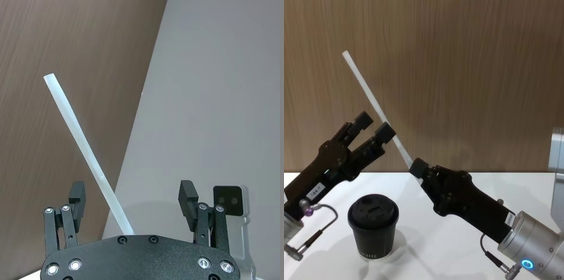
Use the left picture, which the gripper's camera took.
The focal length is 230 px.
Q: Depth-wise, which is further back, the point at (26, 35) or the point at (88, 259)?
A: the point at (26, 35)
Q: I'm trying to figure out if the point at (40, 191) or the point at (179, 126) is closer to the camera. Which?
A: the point at (40, 191)
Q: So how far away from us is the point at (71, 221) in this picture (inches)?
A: about 5.9 in
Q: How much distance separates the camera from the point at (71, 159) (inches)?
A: about 23.8 in
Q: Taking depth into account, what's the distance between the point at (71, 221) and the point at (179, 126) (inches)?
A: about 28.2 in
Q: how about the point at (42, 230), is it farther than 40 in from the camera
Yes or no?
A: no
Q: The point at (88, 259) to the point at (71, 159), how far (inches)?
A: about 19.8 in
